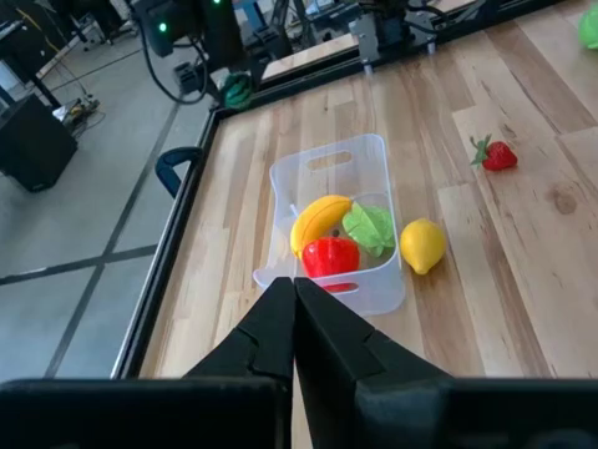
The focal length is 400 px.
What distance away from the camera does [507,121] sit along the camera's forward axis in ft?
1.705

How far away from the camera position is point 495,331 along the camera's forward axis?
0.350 m

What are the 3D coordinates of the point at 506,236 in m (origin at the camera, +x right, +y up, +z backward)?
(0.200, -0.012, -0.411)

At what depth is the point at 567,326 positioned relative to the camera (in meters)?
0.334

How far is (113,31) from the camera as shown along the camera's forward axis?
444.7 centimetres

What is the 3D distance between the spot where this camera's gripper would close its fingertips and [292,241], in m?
0.343

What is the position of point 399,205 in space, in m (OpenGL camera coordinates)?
(0.117, 0.023, -0.489)

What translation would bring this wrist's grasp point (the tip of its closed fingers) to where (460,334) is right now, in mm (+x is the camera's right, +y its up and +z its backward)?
(137, -75, -248)

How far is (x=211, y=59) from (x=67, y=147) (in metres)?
3.012

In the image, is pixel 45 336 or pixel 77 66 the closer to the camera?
pixel 45 336

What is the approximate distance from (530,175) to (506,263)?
0.120 m

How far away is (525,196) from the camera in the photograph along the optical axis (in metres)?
0.434

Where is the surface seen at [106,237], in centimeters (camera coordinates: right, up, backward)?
(-101.9, -6.9, -204.3)

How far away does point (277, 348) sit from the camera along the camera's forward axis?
0.066m

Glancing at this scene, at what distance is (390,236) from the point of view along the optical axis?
0.434 m

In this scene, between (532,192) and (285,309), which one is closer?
(285,309)

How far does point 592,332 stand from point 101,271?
6.335 feet

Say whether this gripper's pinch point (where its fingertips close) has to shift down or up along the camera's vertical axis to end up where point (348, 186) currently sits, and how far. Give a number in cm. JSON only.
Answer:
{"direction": "up", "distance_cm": 7.1}

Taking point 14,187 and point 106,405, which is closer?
point 106,405

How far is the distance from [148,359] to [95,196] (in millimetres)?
2264

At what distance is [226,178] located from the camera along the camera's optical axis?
0.657m

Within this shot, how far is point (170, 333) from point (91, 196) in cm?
229.4

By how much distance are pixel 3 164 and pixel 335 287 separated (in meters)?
3.102

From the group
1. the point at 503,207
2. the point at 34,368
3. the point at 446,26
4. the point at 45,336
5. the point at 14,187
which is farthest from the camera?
the point at 14,187

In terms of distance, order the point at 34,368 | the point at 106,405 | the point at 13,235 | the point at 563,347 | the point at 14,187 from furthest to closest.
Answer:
the point at 14,187, the point at 13,235, the point at 34,368, the point at 563,347, the point at 106,405

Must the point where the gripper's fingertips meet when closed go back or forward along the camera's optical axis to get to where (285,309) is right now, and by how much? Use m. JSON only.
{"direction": "back", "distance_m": 0.027}

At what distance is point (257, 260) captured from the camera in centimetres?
50.9
